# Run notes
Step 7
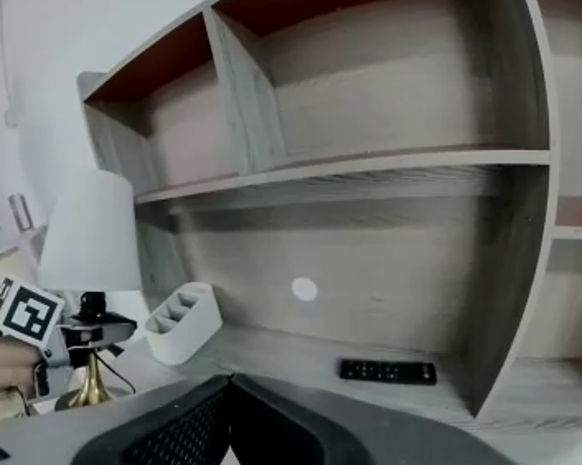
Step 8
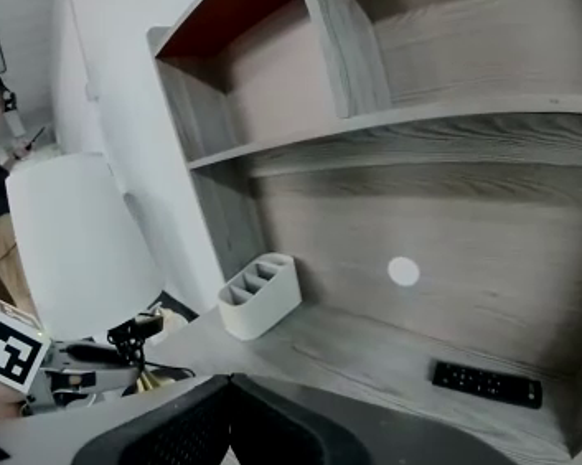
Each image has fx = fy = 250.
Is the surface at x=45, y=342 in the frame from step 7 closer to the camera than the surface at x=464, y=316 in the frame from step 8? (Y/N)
Y
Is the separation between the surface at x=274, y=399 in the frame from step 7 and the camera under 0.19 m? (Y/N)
Y
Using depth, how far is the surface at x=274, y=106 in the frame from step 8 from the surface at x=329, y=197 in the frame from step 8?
0.183 m
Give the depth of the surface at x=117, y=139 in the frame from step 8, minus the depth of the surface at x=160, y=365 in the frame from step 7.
0.575 m
